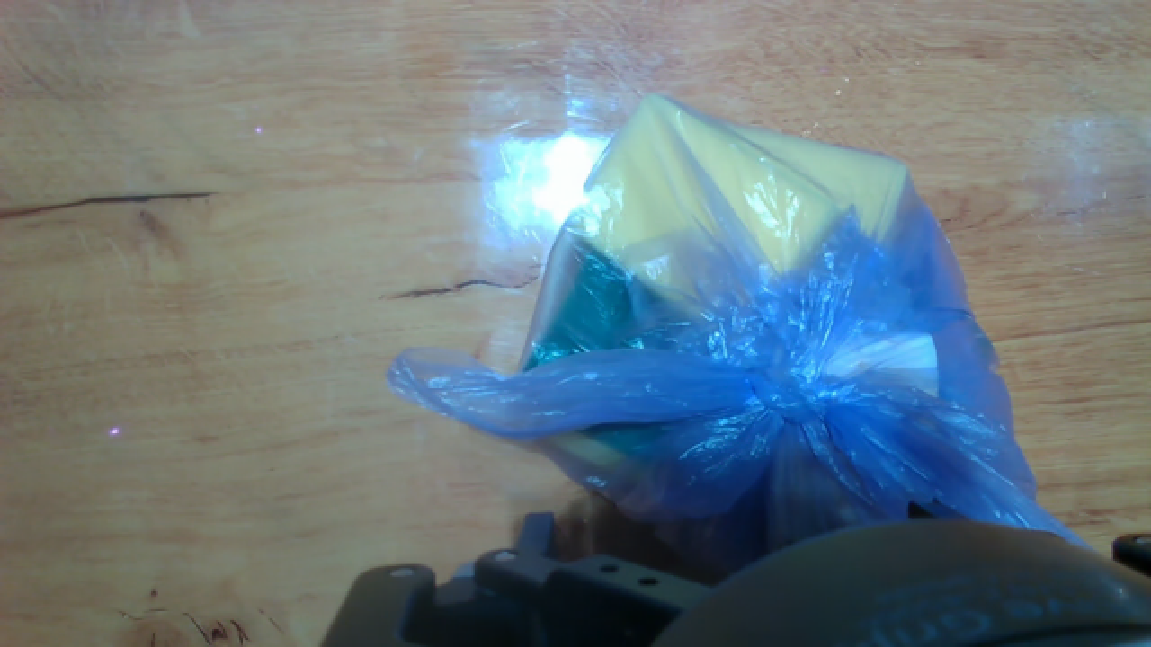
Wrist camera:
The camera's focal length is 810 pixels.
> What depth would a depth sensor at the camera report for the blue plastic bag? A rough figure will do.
31cm.
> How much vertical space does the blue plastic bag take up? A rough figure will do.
17cm.
